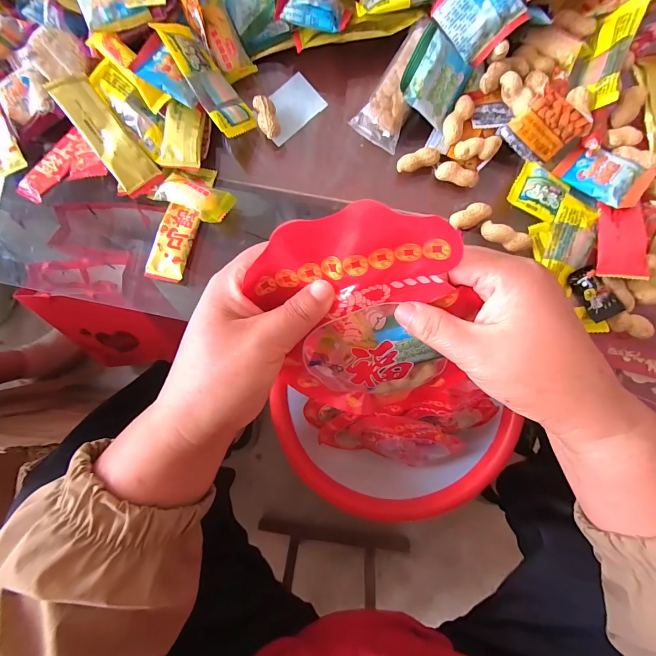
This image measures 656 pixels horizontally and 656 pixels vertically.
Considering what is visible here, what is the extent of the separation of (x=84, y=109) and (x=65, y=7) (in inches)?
3.66

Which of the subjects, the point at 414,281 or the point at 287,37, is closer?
the point at 414,281

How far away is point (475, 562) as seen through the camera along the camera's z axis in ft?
2.394

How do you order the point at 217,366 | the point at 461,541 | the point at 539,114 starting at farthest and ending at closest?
the point at 461,541, the point at 539,114, the point at 217,366

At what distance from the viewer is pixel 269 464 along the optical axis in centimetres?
77.0

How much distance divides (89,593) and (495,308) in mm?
260

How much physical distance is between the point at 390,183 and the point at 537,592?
41.4cm

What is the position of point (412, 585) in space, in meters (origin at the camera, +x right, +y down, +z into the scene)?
(0.184, 0.557, 0.728)

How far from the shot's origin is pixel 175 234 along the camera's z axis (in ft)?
0.950

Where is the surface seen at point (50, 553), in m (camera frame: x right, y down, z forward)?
(-0.145, 0.118, 0.176)

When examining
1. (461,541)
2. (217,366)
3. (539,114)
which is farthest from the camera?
(461,541)

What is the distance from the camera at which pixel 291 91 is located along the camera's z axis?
0.991ft

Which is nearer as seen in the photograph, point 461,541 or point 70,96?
point 70,96

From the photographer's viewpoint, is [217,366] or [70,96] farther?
[70,96]

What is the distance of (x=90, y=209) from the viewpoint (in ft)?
1.840

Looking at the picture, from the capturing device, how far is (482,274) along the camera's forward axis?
18.8 cm

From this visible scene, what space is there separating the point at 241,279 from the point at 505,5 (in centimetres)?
28.0

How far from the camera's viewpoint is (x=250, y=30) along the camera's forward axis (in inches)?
11.17

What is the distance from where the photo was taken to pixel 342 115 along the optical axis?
0.981ft

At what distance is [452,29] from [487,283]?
0.217m

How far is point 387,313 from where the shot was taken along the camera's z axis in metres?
0.219

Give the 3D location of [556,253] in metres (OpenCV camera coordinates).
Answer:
(0.183, -0.060, 0.268)

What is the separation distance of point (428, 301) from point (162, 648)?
0.296m
